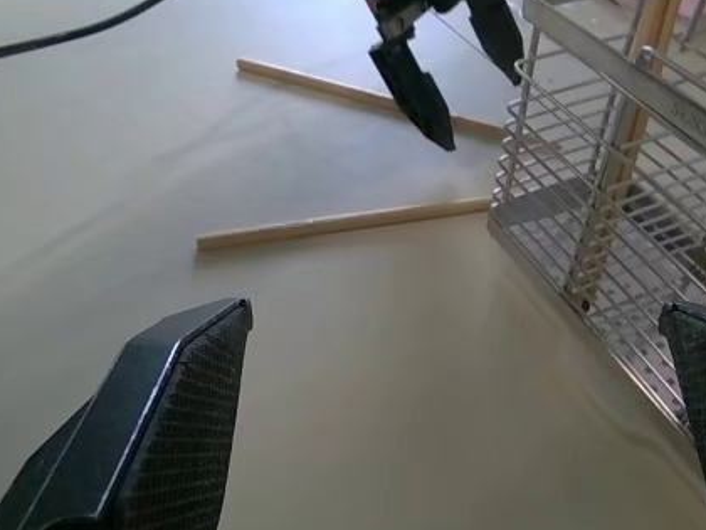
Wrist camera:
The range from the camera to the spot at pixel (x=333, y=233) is 0.363 m.
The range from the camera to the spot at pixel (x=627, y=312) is 0.310 m.
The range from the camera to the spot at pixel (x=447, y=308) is 0.324 m.
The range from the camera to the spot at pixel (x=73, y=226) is 0.367 m.
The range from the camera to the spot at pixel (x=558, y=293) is 0.320 m.
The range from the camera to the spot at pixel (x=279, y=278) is 0.339 m.
